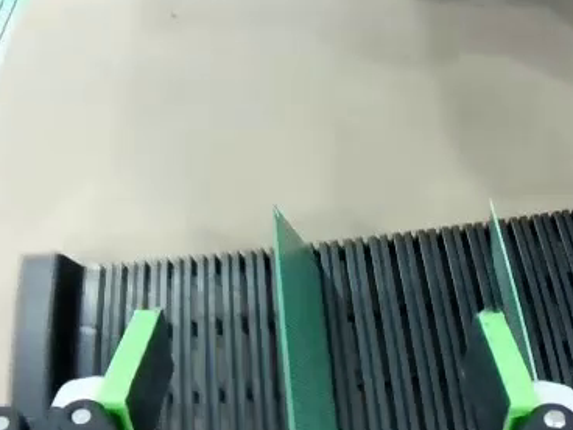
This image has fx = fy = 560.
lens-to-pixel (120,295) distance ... 351 millimetres
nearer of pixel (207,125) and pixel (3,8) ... pixel (207,125)
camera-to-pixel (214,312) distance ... 342 millimetres
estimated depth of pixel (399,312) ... 330 millimetres
